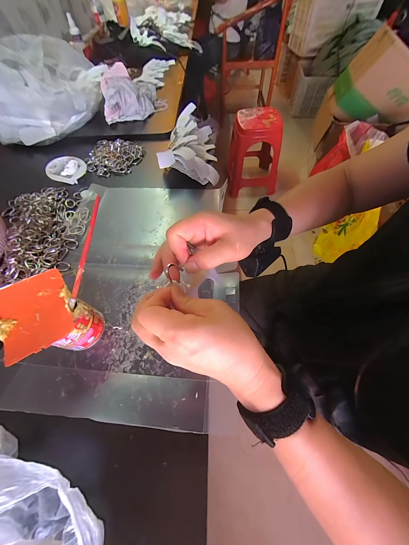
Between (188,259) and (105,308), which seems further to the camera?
(105,308)

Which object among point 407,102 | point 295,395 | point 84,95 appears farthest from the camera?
point 407,102

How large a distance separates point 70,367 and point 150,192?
37.3cm

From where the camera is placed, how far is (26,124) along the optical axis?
53.4 cm

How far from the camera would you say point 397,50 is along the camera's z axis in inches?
41.72

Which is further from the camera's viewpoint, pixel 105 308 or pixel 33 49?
pixel 33 49

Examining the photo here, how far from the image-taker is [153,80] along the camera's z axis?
0.735 meters

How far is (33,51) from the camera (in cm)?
55.1

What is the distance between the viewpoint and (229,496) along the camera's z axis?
712 mm

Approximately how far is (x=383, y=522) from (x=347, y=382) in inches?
5.04

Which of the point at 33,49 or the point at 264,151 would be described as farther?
the point at 264,151

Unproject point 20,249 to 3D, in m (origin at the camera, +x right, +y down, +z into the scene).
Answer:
(-0.332, -0.041, 0.361)

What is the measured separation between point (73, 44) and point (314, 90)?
220.4cm

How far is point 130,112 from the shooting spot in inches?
23.29

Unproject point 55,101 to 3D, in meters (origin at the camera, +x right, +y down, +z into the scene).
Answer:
(-0.372, -0.425, 0.497)

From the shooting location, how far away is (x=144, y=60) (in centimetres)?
90.3

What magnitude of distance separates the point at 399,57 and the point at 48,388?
199.0cm

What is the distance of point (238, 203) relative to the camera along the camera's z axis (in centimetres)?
155.6

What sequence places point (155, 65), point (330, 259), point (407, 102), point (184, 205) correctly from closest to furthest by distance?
point (184, 205)
point (155, 65)
point (330, 259)
point (407, 102)

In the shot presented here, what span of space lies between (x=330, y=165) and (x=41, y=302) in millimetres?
1528

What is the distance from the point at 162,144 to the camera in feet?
1.916

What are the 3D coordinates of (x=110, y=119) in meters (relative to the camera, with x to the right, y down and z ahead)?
(-0.274, -0.447, 0.582)

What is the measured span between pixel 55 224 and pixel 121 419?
392 mm
